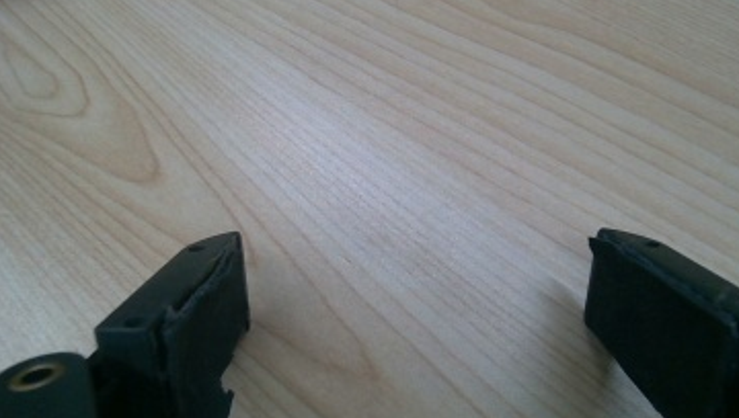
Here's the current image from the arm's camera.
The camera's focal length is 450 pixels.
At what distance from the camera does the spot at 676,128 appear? 13.1 cm
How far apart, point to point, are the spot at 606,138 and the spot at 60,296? 15.3 cm
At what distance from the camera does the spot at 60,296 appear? 11.0 cm
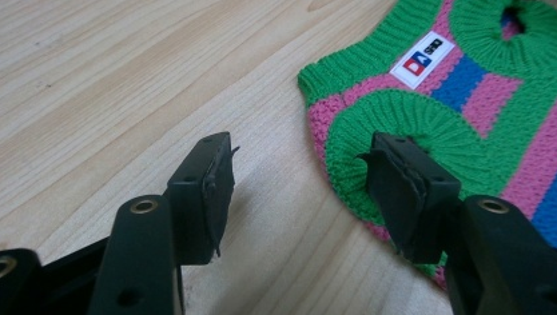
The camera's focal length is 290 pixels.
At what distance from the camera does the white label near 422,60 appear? 13.9 cm
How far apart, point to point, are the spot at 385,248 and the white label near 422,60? 9.2 cm
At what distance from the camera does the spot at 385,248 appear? 10.8 cm
